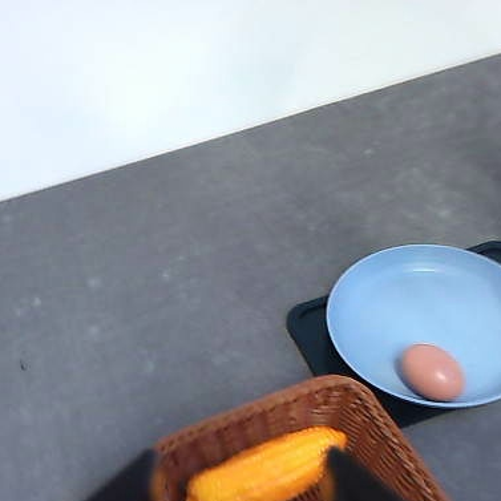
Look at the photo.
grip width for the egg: 60 millimeters
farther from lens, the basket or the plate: the plate
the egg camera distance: 527 millimeters
